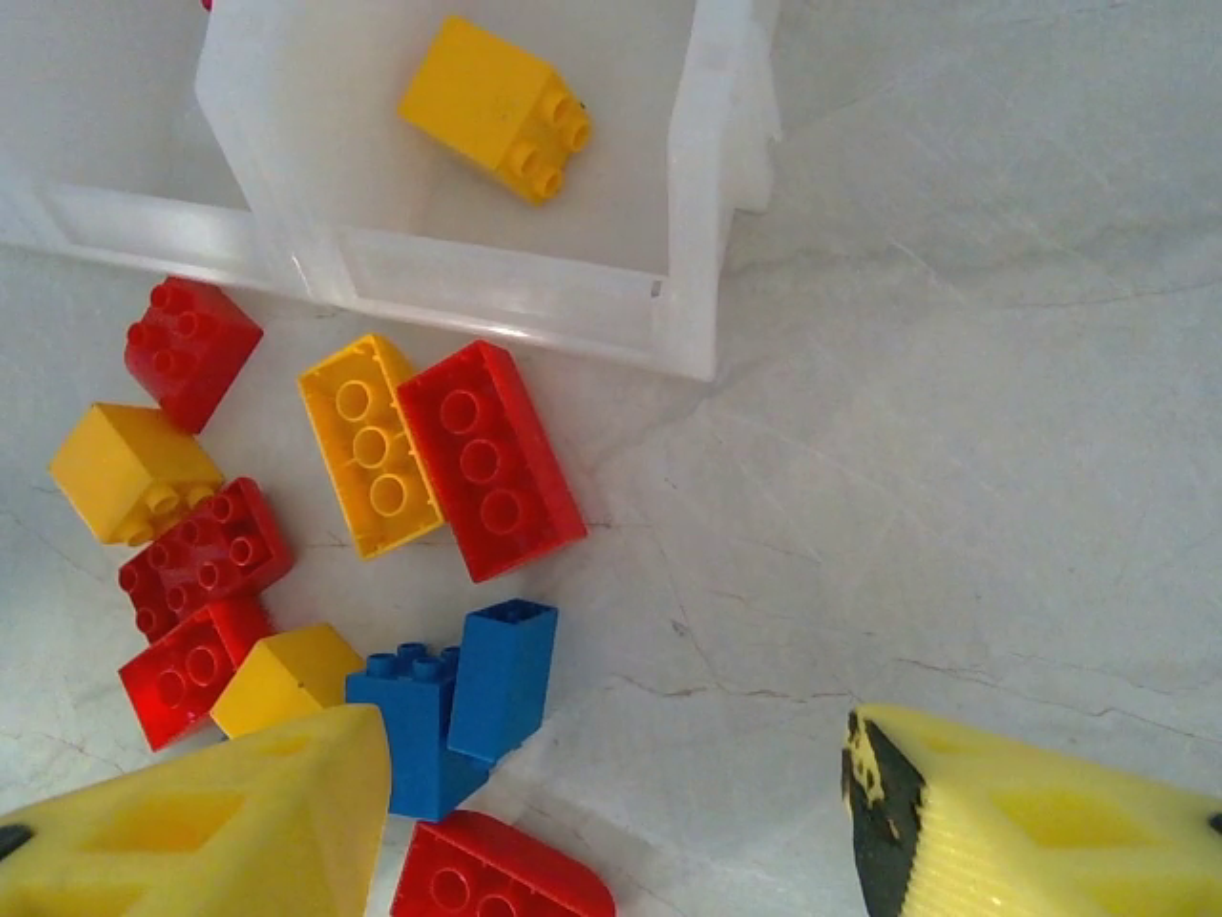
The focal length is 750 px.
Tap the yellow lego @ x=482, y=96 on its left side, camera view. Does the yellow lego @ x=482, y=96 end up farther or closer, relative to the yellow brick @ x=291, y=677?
Farther
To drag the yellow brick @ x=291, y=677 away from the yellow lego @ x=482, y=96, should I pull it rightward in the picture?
No
